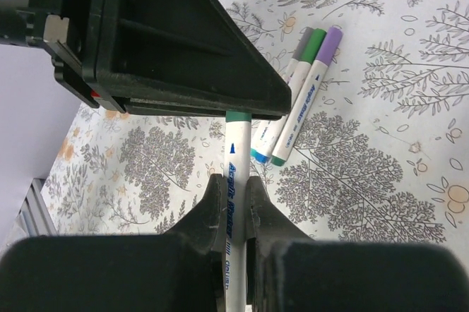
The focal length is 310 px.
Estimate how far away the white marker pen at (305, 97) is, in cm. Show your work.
Actual size ≈ 12.3 cm
Edge pixels: (275, 165), (337, 28)
Size in the image = √((337 - 275)² + (165 - 28)²) = 150 px
Distance from the camera = focal length × actual size / size in the image = 310 × 12.3 / 150 = 25.4 cm
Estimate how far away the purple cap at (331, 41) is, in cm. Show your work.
Actual size ≈ 3.0 cm
Edge pixels: (322, 61), (337, 28)
Size in the image = √((337 - 322)² + (61 - 28)²) = 36 px
Distance from the camera = focal length × actual size / size in the image = 310 × 3.0 / 36 = 25.8 cm
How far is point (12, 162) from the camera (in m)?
0.568
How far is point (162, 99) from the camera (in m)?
0.127
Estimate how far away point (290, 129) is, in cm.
25.1
